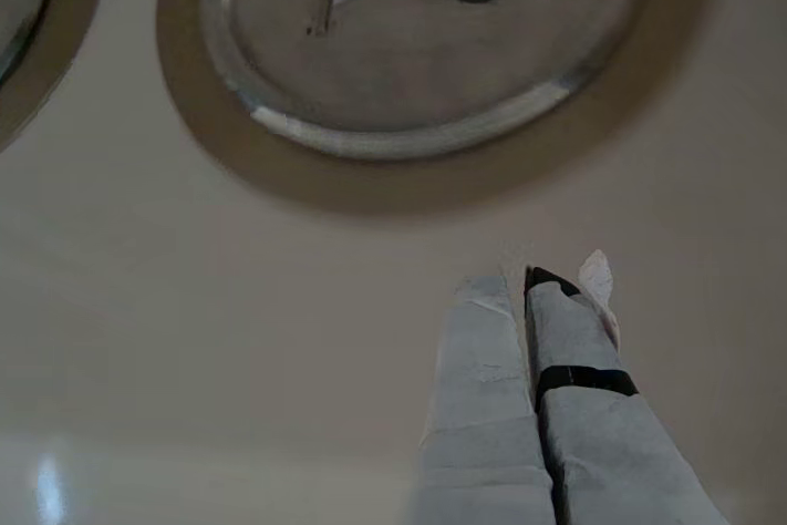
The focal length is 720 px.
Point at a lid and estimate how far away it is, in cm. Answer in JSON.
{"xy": [418, 67], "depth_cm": 37.6}
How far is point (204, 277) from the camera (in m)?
0.379
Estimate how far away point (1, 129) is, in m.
0.441
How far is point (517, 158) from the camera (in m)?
0.359
